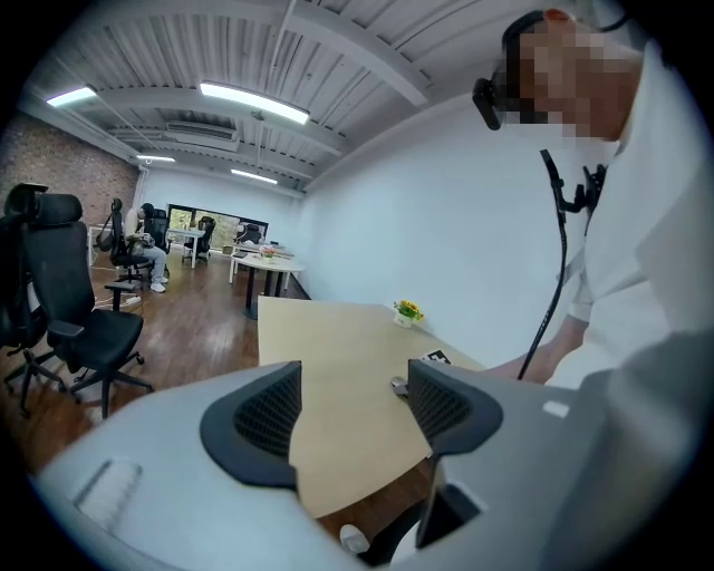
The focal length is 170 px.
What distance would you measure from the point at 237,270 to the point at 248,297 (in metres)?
1.88

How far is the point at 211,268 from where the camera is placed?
11.055 ft

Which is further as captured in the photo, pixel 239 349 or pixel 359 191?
pixel 359 191

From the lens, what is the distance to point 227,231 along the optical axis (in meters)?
4.53

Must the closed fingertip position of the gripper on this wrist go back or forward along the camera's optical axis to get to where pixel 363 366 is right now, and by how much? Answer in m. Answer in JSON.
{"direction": "forward", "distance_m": 0.479}

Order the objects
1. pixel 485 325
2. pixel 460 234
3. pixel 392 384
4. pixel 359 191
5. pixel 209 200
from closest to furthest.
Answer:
pixel 392 384 < pixel 485 325 < pixel 460 234 < pixel 359 191 < pixel 209 200

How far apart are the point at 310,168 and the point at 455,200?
4.52 metres

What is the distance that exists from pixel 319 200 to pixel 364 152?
67.92 inches

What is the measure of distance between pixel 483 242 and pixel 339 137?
9.927ft

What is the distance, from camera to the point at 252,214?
4921mm

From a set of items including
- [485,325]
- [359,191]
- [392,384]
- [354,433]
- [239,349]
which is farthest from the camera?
[359,191]

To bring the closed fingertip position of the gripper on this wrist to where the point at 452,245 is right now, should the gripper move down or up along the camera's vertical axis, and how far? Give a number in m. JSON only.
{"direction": "up", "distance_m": 0.306}

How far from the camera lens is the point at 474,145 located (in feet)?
2.85

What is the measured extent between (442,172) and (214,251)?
629.2 cm

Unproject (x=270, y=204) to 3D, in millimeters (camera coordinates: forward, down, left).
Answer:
(5169, -2751, 3030)

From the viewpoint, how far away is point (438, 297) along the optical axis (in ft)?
3.54

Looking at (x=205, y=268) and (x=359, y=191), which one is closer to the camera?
(x=359, y=191)

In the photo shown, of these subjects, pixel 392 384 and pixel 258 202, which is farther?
pixel 258 202

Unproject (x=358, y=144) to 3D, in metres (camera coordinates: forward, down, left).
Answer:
(2.154, -2.143, -0.016)

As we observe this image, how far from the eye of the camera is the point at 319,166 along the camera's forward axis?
3.75 metres

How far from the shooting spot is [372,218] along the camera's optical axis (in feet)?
6.04

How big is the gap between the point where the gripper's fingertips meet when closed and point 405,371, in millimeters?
609

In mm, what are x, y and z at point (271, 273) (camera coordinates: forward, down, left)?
(1997, -123, 1090)

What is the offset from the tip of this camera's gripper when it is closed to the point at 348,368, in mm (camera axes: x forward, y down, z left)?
(444, 247, 40)

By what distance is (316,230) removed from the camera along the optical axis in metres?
3.46

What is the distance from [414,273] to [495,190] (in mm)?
812

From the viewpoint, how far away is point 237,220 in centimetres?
462.7
